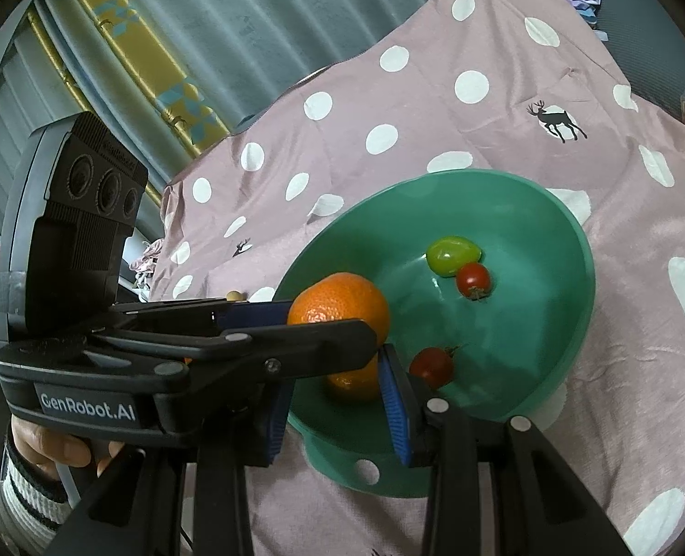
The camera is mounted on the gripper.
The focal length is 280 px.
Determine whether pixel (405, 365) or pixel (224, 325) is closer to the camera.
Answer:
Pixel (224, 325).
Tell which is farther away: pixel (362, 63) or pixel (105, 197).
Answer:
Pixel (362, 63).
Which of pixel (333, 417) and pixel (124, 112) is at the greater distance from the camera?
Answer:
Pixel (124, 112).
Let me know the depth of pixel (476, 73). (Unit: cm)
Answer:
35.4 centimetres.
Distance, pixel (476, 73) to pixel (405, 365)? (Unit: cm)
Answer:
48.7 centimetres.
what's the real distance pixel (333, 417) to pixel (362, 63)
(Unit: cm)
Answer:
64.3 centimetres.
